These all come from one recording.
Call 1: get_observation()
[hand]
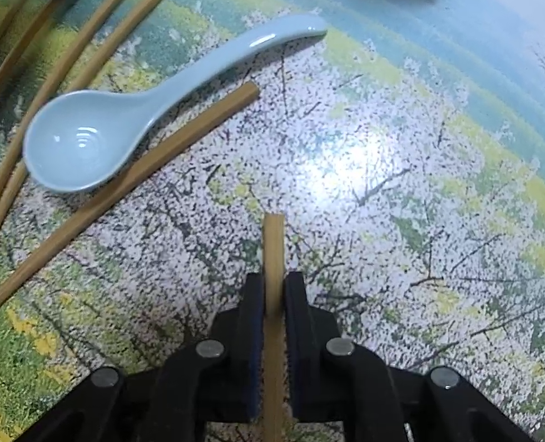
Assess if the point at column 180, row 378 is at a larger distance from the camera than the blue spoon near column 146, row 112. No
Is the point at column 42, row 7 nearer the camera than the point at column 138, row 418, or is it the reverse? The point at column 138, row 418
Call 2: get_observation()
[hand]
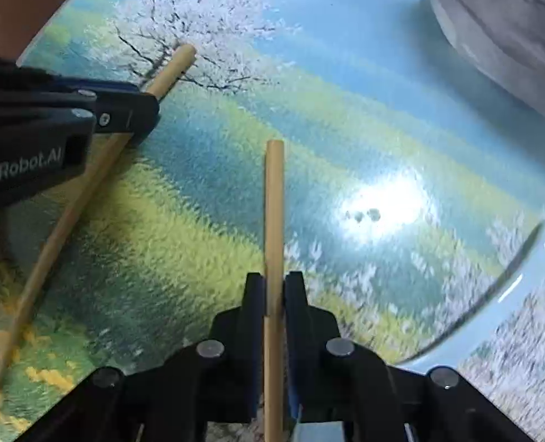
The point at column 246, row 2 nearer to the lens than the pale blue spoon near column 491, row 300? No
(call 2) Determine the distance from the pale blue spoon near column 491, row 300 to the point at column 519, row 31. 11.6 centimetres
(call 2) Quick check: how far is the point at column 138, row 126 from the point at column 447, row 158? 14.2 centimetres
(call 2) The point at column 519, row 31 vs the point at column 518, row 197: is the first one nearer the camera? Yes
